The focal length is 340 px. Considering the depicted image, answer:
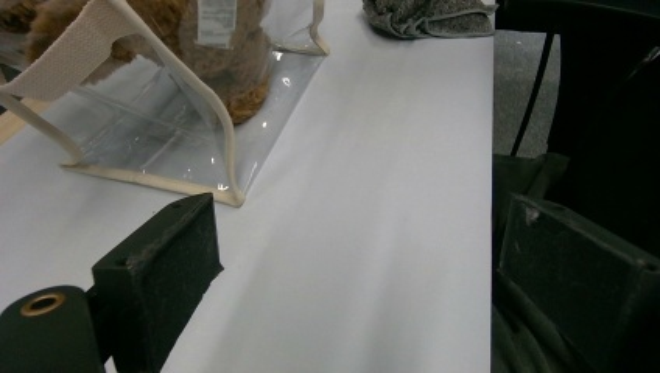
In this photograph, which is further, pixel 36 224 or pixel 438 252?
pixel 36 224

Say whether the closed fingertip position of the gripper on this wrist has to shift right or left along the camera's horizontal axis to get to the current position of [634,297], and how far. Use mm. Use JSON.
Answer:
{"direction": "right", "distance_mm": 46}

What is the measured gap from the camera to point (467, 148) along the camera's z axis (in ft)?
1.044

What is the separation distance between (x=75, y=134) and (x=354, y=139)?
308 mm

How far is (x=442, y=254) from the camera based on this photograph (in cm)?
25.6

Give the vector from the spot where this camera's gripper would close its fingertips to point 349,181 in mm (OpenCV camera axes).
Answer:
(8, -12, 191)

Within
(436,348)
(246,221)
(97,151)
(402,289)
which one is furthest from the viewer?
(97,151)

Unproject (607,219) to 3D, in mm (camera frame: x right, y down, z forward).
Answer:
(257, 31, 310)

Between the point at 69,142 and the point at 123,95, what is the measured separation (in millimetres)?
130

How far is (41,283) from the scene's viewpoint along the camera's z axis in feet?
0.862

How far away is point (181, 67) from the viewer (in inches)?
8.53

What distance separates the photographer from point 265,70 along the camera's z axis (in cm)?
36.1

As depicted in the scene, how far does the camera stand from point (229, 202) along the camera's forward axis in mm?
297

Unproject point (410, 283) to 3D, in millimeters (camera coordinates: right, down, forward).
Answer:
(58, 70, 243)

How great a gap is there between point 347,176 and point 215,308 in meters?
0.153

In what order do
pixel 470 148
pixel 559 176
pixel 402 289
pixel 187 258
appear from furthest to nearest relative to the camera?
pixel 559 176, pixel 470 148, pixel 402 289, pixel 187 258

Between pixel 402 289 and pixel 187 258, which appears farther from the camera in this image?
pixel 402 289

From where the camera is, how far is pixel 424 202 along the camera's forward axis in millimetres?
285

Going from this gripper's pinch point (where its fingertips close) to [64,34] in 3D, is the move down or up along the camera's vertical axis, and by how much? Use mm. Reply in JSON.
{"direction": "up", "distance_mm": 94}

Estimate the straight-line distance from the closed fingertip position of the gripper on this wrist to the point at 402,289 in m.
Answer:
0.150

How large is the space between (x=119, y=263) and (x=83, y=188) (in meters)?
0.326

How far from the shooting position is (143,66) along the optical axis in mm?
445

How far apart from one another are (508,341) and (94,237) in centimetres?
37.9

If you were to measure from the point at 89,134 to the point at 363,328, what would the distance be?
35.6cm

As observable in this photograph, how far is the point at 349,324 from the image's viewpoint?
0.752ft

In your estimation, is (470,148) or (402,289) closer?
(402,289)

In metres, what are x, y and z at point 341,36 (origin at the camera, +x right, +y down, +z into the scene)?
(0.016, -0.203, 0.455)
